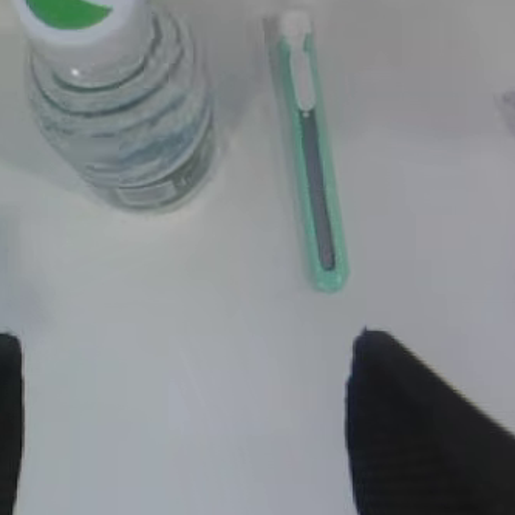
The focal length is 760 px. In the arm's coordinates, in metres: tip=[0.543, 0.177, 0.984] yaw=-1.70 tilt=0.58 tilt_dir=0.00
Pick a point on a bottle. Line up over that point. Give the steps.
Bottle: at (115, 90)
Going straight down, the gripper lands at: (216, 361)
Offset right in the picture ≈ -0.024 m
Offset up in the picture ≈ 0.074 m
Picture right, in the arm's axes = (cos(yaw), sin(yaw)) = (cos(-1.70), sin(-1.70)) = (-0.129, -0.992)
Picture up, in the arm's axes = (-sin(yaw), cos(yaw)) = (0.992, -0.129)
Move = offset right × picture right + offset up × picture up = -0.024 × (-0.129, -0.992) + 0.074 × (0.992, -0.129) = (0.077, 0.014) m
Goal = tip + move = (0.543, 0.177) + (0.077, 0.014) = (0.620, 0.191) m
Distance to move = √(0.077² + 0.014²) = 0.078 m
Lined up to begin with (within 0.02 m)? 0.078 ≥ 0.02, so no
